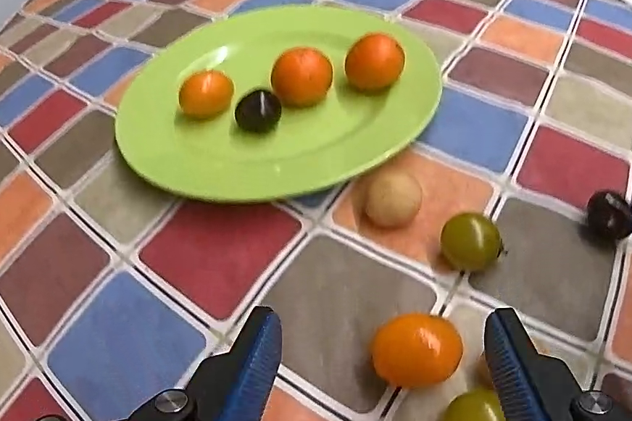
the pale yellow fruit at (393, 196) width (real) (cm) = 2.7
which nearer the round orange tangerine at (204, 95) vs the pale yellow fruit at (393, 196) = pale yellow fruit
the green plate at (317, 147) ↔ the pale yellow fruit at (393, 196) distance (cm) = 6.7
